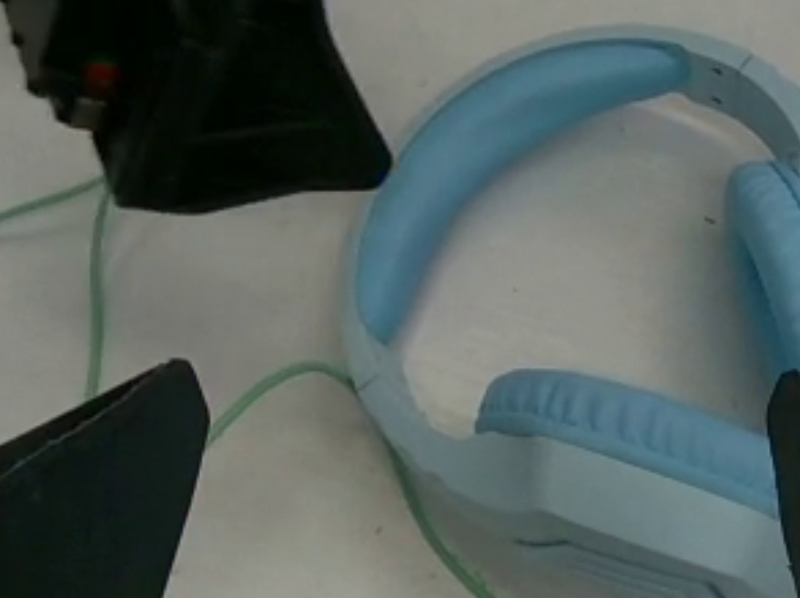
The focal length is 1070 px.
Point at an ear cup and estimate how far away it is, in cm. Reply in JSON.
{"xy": [618, 421], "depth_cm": 29.8}
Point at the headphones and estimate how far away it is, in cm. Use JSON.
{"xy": [599, 479], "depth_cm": 29.4}
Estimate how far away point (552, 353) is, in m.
0.400
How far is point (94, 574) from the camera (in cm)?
11.3
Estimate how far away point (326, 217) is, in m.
0.412
